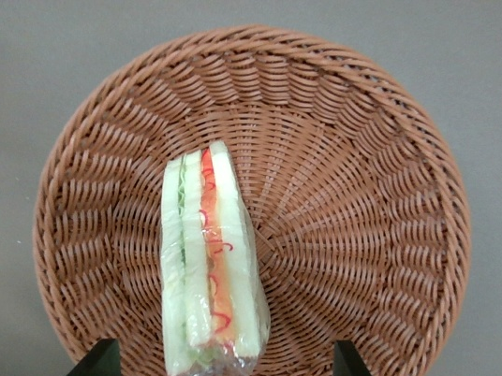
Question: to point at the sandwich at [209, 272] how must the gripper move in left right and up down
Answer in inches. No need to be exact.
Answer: left 1 inch and up 1 inch

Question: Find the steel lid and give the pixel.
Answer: not in view

